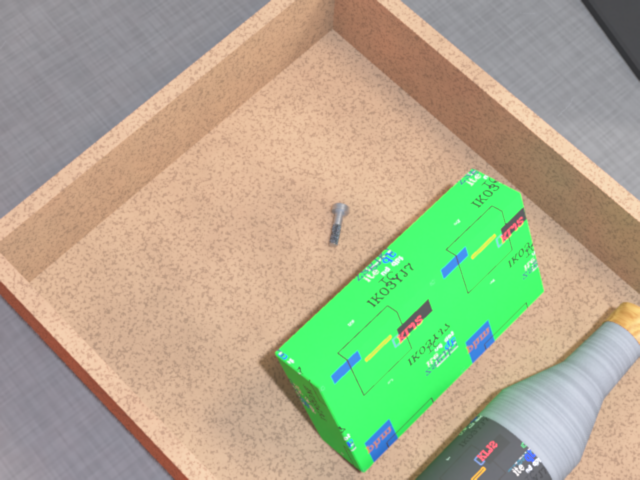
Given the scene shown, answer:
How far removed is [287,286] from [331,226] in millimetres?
50

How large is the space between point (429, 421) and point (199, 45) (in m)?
0.306

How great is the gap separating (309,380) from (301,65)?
268 millimetres

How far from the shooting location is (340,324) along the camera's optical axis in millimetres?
628

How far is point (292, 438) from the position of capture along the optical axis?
692 mm

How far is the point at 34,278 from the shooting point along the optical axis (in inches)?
28.64

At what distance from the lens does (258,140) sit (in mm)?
770

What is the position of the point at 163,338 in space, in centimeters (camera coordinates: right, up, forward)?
(-9.7, -6.1, 71.4)

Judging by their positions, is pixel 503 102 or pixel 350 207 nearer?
pixel 503 102

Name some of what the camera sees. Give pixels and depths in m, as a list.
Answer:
- box [415, 319]: 0.636 m

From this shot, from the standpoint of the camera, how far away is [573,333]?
72.3 centimetres

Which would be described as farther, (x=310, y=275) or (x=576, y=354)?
(x=310, y=275)

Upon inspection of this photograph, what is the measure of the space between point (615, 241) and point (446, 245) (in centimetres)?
13.2

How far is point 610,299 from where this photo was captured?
2.405 ft

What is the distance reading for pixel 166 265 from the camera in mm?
733

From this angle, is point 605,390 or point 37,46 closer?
point 605,390

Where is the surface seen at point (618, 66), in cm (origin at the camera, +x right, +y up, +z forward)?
(20.9, 12.1, 80.4)

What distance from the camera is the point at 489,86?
2.324ft
